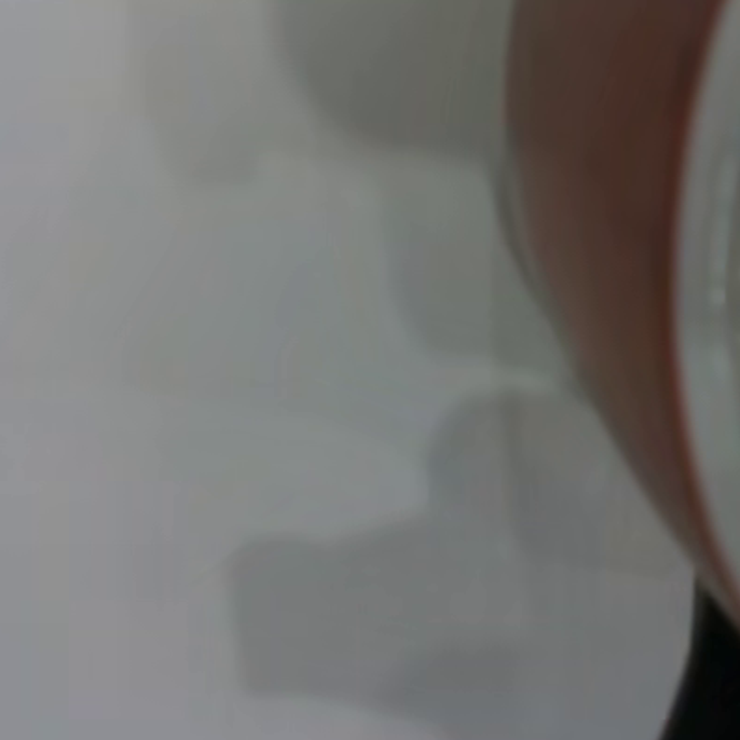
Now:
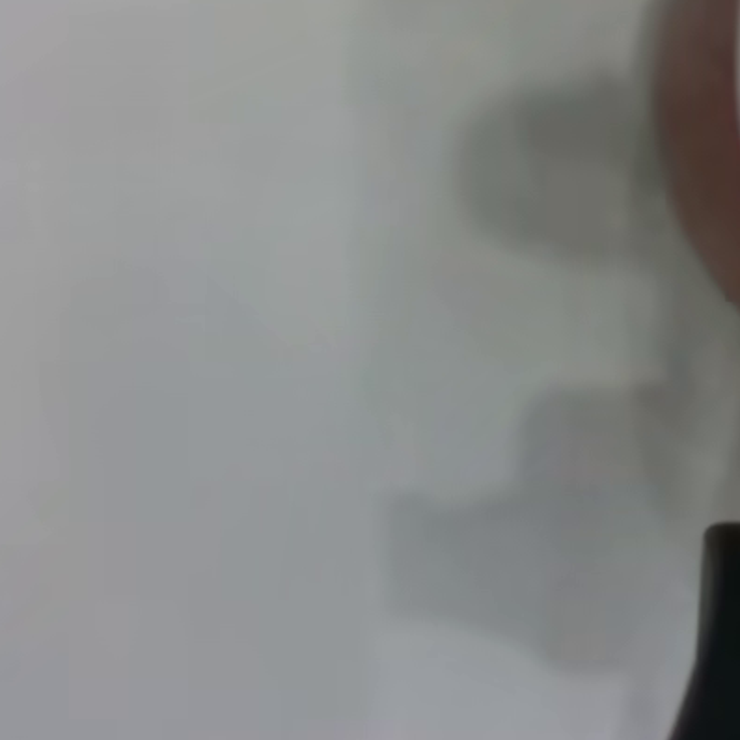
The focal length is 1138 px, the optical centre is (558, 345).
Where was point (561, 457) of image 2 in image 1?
out of view
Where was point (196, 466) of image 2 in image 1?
out of view
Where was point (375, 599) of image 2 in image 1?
out of view
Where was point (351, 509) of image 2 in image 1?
out of view
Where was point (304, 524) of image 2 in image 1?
out of view
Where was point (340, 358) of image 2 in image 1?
out of view
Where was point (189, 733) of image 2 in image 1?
out of view
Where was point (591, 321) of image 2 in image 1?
out of view
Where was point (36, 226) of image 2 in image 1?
out of view
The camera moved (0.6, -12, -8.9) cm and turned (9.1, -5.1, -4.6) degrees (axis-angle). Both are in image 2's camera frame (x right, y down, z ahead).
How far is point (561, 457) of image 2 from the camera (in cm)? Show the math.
Same point in image 1: out of view, so can't triangulate
Estimated depth ≈ 17.5 cm
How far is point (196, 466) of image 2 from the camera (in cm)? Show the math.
Same point in image 1: out of view, so can't triangulate
Estimated depth ≈ 17.4 cm
